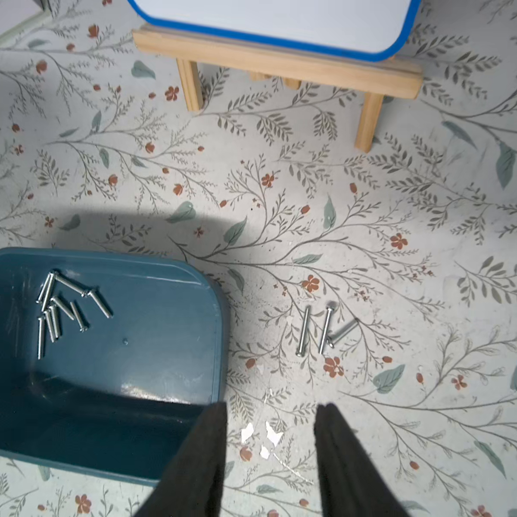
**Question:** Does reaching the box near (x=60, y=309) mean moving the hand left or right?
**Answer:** To reach the box near (x=60, y=309), the hand has to go left.

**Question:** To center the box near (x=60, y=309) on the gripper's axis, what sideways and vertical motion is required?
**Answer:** In the end effector's frame, pointing the fingers straight at the box near (x=60, y=309) calls for a shift of 23.7 cm to the left and 10.4 cm down.

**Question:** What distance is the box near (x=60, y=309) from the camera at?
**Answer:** The box near (x=60, y=309) lies at roughly 31.6 cm from the camera.

